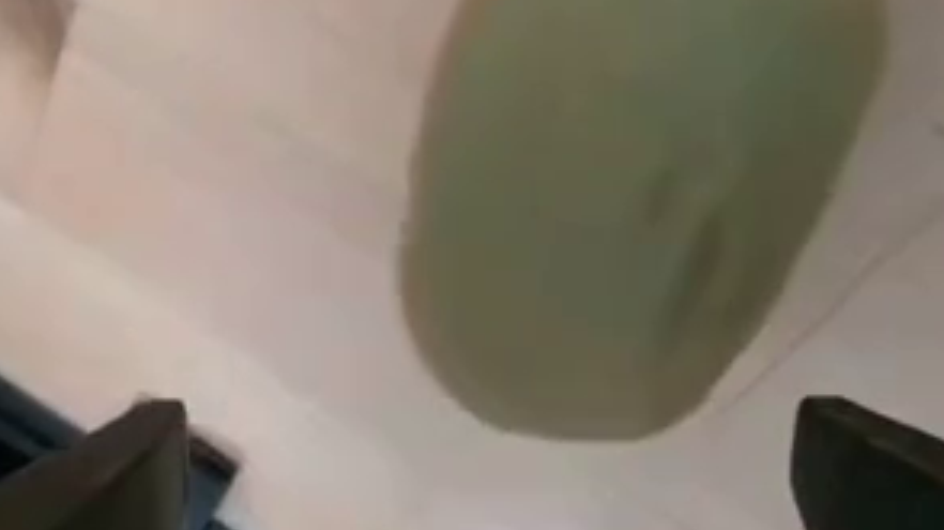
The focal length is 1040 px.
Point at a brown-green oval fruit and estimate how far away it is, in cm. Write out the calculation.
Position in the image: (663, 46)
Opposite edges: (442, 66), (801, 246)
Apparent size = √((801 - 442)² + (246 - 66)²) = 402 px
Real size ≈ 5.6 cm
Depth = focal length × real size / apparent size = 1040 × 5.6 / 402 = 14.5 cm
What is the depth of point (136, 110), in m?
0.174
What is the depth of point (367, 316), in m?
0.179
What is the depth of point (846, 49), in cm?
12.8
